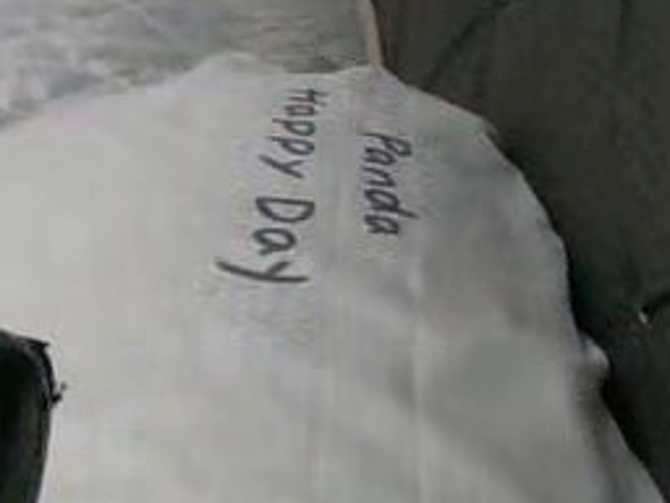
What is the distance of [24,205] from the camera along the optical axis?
16.69 inches

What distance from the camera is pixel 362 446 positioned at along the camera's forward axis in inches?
11.92

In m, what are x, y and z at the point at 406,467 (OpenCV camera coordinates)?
(0.020, 0.061, 0.296)

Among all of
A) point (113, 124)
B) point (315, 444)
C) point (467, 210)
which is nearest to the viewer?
point (315, 444)

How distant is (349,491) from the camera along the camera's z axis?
28.8cm

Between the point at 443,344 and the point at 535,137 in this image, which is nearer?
the point at 443,344

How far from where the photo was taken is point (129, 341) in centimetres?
35.2

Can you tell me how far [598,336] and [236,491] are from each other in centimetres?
19.7

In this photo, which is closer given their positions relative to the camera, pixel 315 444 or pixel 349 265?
pixel 315 444

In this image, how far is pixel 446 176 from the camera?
17.81 inches

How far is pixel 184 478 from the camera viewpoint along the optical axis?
11.87 inches

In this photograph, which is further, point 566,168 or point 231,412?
point 566,168

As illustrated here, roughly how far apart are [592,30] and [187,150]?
185mm

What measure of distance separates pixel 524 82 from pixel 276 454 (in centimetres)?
31.3

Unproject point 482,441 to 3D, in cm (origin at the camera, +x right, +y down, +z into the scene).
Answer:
(4.3, 5.6, 31.0)

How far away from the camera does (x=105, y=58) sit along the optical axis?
2.758 ft

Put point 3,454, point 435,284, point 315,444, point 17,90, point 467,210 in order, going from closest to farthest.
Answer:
1. point 3,454
2. point 315,444
3. point 435,284
4. point 467,210
5. point 17,90

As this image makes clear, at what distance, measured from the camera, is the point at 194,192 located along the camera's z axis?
1.414 feet

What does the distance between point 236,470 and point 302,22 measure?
698mm

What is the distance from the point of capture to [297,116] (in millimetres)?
465

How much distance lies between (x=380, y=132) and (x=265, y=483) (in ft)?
0.691

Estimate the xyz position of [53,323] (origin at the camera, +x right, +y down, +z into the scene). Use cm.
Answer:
(-9.4, 2.5, 35.6)

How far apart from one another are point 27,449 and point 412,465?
213 millimetres
